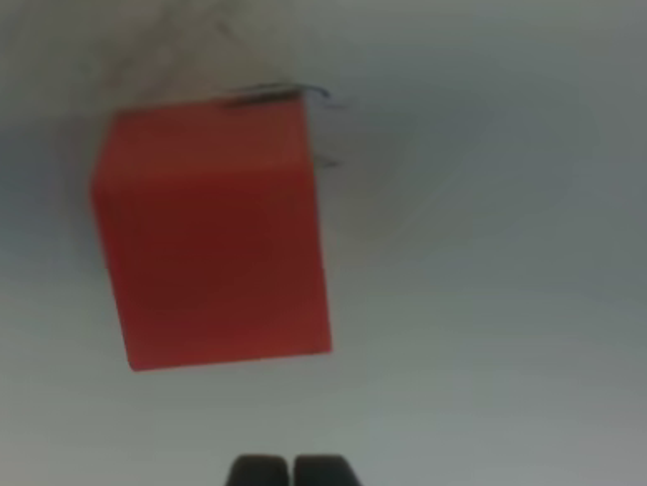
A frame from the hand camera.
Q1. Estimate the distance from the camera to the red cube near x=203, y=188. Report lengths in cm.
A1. That's 17.7 centimeters.

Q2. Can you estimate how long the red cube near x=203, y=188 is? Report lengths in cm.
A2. Roughly 5.5 centimeters.

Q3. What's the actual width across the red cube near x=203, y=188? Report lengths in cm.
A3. About 3.9 centimeters.

